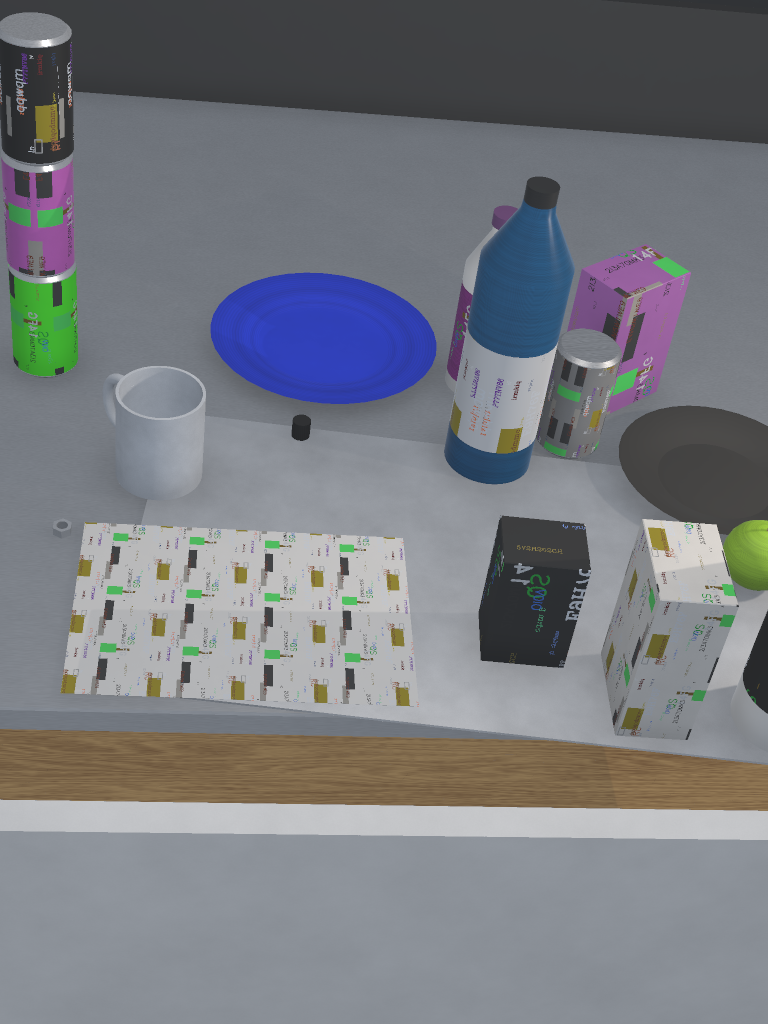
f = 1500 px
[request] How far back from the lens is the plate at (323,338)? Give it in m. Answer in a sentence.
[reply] From where the picture was taken, the plate at (323,338) is about 1.65 m away.
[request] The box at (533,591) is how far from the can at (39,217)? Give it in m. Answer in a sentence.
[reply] The segment joining the can at (39,217) and the box at (533,591) has a length of 0.59 m.
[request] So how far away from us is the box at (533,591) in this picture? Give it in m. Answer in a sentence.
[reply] Measured from the camera, the box at (533,591) is 1.25 m away.
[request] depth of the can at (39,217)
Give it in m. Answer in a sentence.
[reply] Looking through the camera, the can at (39,217) is about 1.41 m away.
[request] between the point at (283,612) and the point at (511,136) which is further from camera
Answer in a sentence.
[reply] Looking at the point at (283,612) and the point at (511,136), the one further back is the point at (511,136).
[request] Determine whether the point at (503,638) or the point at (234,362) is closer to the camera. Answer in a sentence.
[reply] From the camera's viewpoint, the closer of the point at (503,638) and the point at (234,362) is the point at (503,638).
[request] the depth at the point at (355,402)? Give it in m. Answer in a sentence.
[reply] The estimated depth of the point at (355,402) from the camera is 1.55 m.
